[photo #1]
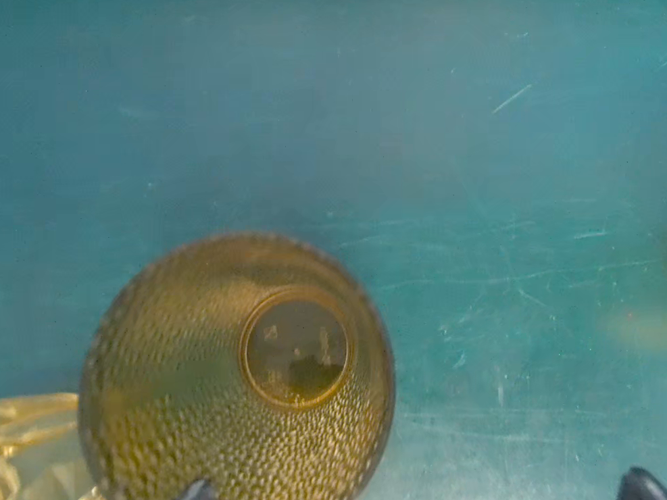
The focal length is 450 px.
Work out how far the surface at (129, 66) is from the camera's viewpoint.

around 0.227 meters

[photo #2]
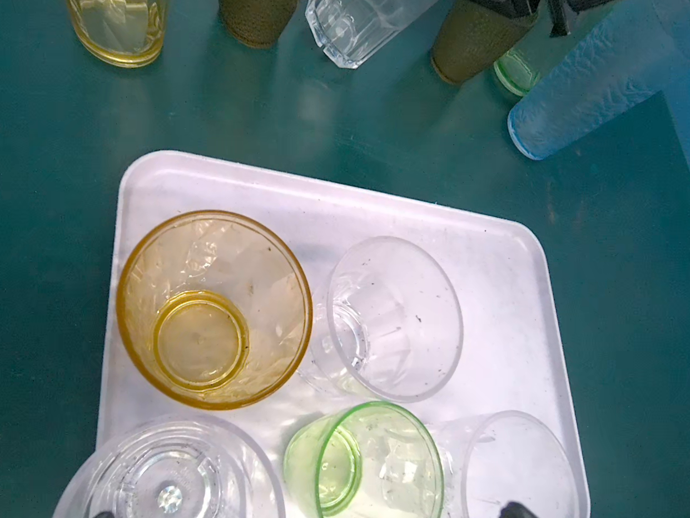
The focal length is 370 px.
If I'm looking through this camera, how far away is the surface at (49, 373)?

around 0.182 meters

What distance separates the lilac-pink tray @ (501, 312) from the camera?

around 0.353 meters

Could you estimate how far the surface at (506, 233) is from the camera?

around 0.385 meters

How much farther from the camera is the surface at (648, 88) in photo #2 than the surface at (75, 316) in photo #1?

0.148 meters

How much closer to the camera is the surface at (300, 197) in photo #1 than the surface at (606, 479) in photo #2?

0.135 meters

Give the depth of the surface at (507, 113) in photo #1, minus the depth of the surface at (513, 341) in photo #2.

-0.136 meters

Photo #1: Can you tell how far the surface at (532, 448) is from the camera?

around 0.199 meters

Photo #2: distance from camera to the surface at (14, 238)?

around 0.195 meters

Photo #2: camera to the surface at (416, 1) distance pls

around 0.301 meters

